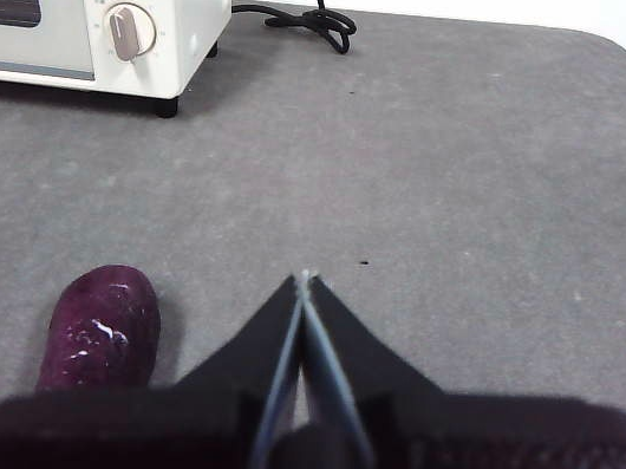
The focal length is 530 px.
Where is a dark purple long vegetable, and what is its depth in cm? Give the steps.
Position in the image: (104, 327)
Opposite edges: (50, 327), (160, 327)
Size in the image = 160 - 50 = 110 px
True size ≈ 4.4 cm
Distance = focal length * true size / size in the image = 530 * 4.4 / 110 = 21.2 cm
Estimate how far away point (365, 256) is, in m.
0.32
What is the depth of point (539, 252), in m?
0.34
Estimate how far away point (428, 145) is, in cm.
44.5
